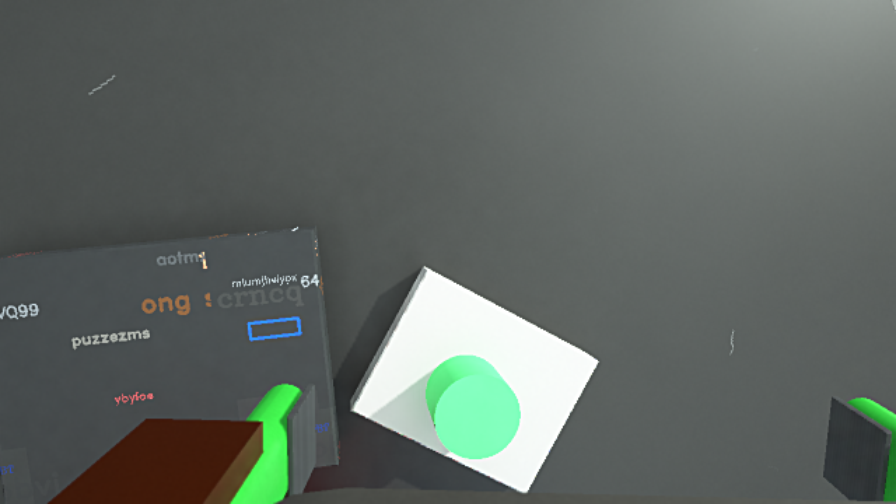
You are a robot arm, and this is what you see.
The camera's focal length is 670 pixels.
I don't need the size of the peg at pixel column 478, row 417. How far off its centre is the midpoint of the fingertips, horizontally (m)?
0.017
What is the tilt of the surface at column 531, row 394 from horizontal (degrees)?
0
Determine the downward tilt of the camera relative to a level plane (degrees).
80
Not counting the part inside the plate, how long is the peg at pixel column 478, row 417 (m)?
0.023
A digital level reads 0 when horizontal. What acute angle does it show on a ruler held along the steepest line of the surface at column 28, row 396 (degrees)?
0
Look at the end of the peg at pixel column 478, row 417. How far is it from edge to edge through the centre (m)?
0.025
